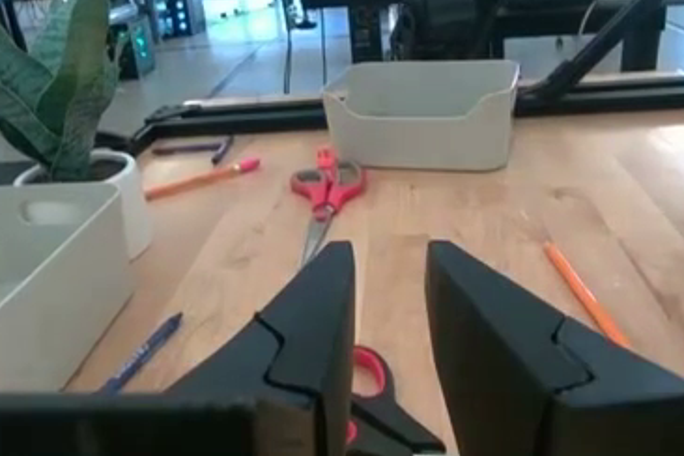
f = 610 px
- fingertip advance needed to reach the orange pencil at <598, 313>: 22 cm
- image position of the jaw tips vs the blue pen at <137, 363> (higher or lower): Higher
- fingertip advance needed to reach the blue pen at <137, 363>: 21 cm
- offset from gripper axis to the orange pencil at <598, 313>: Right by 15 cm; down by 15 cm
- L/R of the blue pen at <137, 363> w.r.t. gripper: Left
